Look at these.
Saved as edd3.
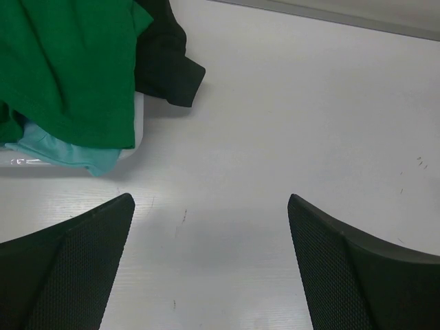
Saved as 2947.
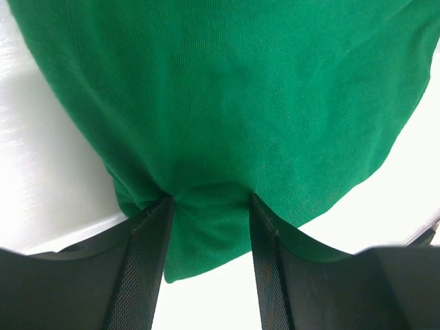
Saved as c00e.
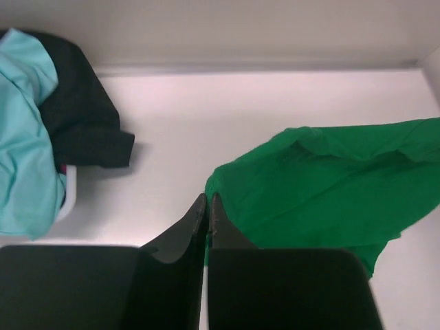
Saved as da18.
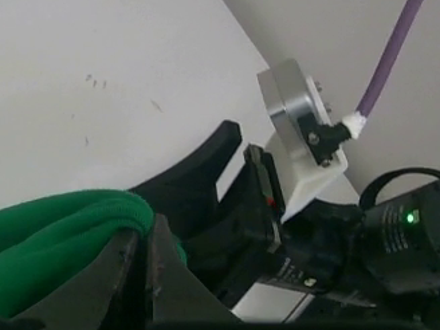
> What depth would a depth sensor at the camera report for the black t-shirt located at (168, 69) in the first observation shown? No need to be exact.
349 mm
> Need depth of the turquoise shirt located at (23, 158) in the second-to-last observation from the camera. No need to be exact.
391 mm
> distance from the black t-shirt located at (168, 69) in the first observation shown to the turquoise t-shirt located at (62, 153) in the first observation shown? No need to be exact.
164 mm
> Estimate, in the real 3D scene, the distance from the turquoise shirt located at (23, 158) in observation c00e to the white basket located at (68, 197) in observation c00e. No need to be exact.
85 mm
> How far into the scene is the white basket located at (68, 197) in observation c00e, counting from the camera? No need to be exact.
404 mm
